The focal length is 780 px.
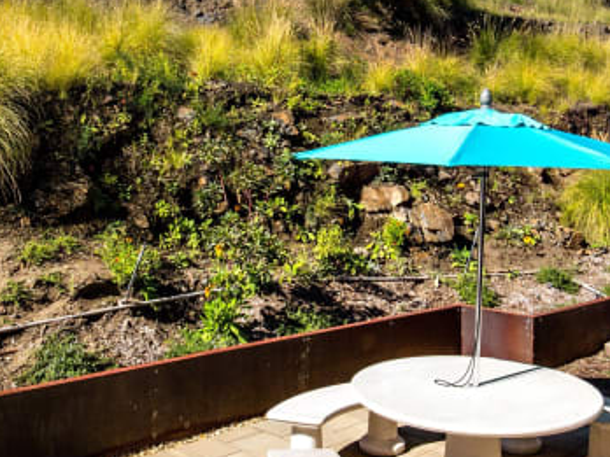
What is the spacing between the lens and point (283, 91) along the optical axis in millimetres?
8381

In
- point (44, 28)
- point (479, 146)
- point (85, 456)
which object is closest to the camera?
point (479, 146)

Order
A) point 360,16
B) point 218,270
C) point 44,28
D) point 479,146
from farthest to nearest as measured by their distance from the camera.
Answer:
point 360,16, point 44,28, point 218,270, point 479,146

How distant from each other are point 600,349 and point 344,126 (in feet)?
11.1

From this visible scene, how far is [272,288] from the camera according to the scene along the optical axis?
5.97 metres

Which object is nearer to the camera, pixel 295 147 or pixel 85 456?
pixel 85 456

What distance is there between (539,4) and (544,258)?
9.65m

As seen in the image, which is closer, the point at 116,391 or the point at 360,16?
the point at 116,391

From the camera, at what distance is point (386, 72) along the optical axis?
9.48 m

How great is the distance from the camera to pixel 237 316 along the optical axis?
17.6 ft

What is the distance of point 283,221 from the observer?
707cm

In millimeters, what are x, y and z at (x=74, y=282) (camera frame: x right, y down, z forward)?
(-1523, 360, 5252)

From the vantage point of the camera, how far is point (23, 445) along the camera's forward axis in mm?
3811

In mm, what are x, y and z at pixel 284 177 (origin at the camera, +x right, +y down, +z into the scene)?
(-179, -470, 7251)

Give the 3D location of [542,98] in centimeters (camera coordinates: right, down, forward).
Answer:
(313, -170, 1019)

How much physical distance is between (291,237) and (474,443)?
11.9ft

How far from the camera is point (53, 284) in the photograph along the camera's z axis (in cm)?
524

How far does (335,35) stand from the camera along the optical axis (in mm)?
10643

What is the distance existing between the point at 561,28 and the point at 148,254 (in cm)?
1033

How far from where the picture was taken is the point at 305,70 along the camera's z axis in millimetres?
9126

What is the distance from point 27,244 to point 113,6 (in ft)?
15.7

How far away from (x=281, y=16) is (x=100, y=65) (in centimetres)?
366

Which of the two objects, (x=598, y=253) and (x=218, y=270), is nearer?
(x=218, y=270)
